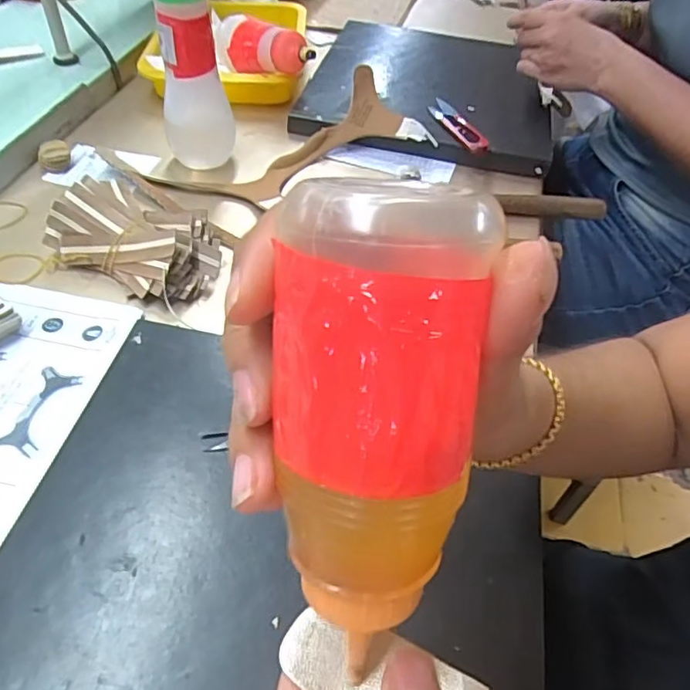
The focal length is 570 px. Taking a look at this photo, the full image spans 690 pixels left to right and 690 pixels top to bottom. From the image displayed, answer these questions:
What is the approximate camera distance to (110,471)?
35.5cm

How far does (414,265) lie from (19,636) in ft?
1.003

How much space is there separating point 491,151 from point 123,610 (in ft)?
1.801

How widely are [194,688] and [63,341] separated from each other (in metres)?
0.279

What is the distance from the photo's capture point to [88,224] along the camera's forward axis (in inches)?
19.22

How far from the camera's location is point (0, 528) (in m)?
0.348

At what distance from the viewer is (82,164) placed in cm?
59.8

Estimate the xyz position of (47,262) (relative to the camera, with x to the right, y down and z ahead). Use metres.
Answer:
(-0.260, -0.072, 0.501)

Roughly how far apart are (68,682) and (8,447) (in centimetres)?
16.7

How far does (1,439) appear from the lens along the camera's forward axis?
1.271 ft

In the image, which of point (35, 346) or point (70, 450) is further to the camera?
point (35, 346)

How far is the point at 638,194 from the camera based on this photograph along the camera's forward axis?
670mm

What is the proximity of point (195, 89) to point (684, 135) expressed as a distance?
1.532ft

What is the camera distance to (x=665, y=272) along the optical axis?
675 mm

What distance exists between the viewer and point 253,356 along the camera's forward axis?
0.466ft

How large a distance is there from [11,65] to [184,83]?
29.3 cm

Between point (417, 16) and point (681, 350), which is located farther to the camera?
point (417, 16)

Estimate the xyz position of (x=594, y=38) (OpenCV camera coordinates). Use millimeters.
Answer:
(257, -315, 589)

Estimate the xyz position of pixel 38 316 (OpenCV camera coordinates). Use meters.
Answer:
(-0.245, -0.023, 0.459)

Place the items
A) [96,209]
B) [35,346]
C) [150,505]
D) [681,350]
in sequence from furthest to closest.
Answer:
1. [96,209]
2. [35,346]
3. [150,505]
4. [681,350]

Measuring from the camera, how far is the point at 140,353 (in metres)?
0.417

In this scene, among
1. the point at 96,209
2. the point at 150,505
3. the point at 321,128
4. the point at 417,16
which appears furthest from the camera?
the point at 417,16

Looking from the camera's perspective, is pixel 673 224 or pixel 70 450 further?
pixel 673 224
